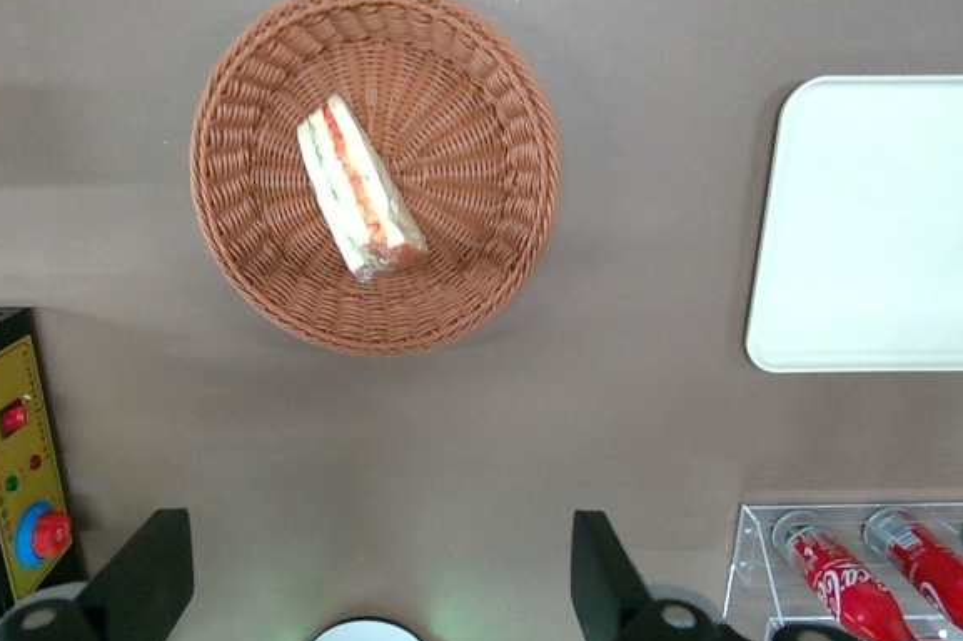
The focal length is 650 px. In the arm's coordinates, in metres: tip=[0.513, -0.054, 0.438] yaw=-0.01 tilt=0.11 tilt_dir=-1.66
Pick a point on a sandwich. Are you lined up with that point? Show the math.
Sandwich: pixel (359, 191)
Going straight down, the gripper lands at: (420, 252)
Error right in the image ≈ -0.044 m
Error up in the image ≈ 0.051 m
Image right, in the arm's axes = (cos(yaw), sin(yaw)) = (cos(-0.01), sin(-0.01)) = (1.000, -0.010)
Image up, in the arm's axes = (-sin(yaw), cos(yaw)) = (0.010, 1.000)
Move = error right * image right + error up * image up = -0.044 * (1.000, -0.010) + 0.051 * (0.010, 1.000) = (-0.043, 0.051) m
Goal = tip + move = (0.513, -0.054) + (-0.043, 0.051) = (0.470, -0.003) m
Length of the move = sqrt((-0.043)^2 + 0.051^2) = 0.067 m
Lined up (within 0.02 m)? 0.067 >= 0.02, so no
